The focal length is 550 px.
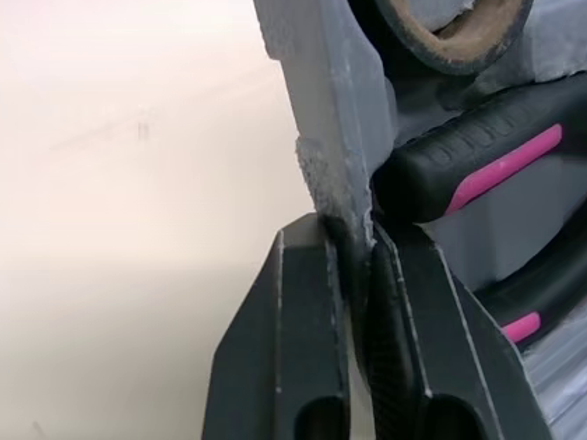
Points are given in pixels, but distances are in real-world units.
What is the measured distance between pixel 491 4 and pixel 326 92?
3.9 cm

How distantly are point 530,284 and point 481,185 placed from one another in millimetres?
31

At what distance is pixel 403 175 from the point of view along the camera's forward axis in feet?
0.273

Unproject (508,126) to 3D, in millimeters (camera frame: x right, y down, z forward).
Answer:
(37, -16, 93)

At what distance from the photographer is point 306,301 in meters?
0.066

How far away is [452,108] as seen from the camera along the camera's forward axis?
99 mm

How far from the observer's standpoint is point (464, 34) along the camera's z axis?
0.298 ft

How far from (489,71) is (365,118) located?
0.119 ft

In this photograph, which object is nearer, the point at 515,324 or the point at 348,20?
the point at 348,20

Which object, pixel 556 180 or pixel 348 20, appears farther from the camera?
pixel 556 180

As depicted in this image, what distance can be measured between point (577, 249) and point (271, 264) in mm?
73

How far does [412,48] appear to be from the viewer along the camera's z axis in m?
0.081

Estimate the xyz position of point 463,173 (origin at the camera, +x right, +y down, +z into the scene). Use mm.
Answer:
(27, -7, 86)

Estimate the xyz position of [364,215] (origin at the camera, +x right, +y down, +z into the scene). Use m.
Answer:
(0.010, -0.001, 0.078)

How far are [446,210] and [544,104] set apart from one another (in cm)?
3.2

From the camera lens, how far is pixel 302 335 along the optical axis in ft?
0.204

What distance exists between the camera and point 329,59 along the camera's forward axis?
0.072 metres

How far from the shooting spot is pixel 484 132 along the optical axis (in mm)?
91

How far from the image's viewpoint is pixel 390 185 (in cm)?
8.5
